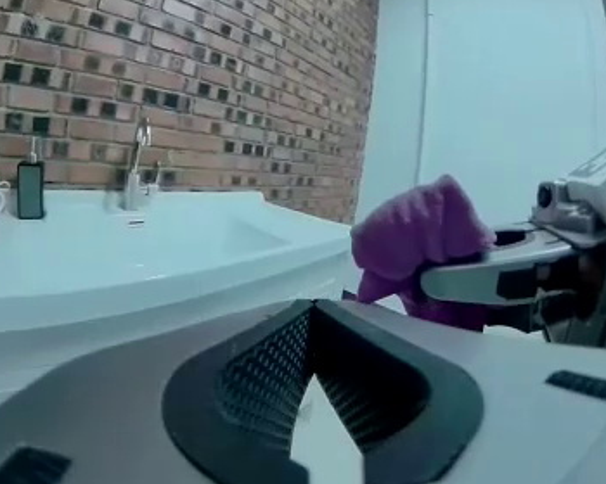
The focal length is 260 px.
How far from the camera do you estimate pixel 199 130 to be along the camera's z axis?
2.588 feet

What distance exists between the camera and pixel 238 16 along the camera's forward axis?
2.322 ft

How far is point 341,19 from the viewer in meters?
1.080

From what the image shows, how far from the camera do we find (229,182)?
0.943m

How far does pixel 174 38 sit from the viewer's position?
60.3cm

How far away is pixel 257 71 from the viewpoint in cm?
85.9

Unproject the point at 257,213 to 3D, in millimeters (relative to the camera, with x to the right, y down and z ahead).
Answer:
(-157, -95, 883)

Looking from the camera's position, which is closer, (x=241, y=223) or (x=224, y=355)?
(x=224, y=355)

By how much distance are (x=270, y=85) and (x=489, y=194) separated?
1.223 m

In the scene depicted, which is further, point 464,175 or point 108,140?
point 464,175

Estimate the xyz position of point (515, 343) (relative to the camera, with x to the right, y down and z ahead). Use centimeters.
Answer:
(6.5, 3.6, 7.0)

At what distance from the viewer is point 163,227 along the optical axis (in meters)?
0.667

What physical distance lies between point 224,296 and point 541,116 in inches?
61.68

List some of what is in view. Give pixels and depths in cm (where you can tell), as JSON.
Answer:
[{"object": "cloth", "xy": [423, 234], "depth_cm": 15.8}, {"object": "cabinet", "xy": [18, 346]}]

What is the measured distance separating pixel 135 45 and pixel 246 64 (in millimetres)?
411

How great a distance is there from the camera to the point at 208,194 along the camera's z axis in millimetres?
894

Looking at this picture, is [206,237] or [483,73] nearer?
[206,237]

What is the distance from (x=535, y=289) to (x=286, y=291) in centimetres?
54.2
